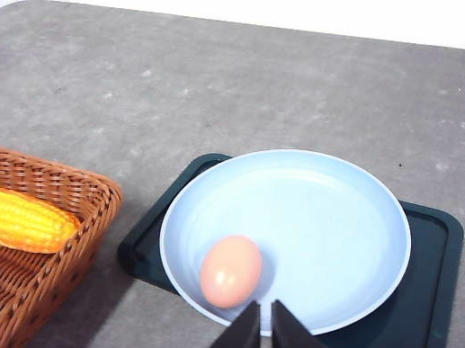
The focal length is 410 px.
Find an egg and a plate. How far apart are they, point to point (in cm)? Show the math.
Egg: pixel (231, 269), depth ≈ 28.8 cm
Plate: pixel (329, 229), depth ≈ 35.5 cm
Offset across the image ≈ 8.4 cm
Depth offset = 35.5 - 28.8 = 6.7 cm
Total distance = √(offset across the image² + depth offset²) = √(8.4² + 6.7²) = 10.7 cm
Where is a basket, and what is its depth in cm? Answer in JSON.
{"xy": [29, 296], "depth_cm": 25.9}
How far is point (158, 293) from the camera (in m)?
0.329
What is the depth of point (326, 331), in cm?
26.7
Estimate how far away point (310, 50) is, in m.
0.616
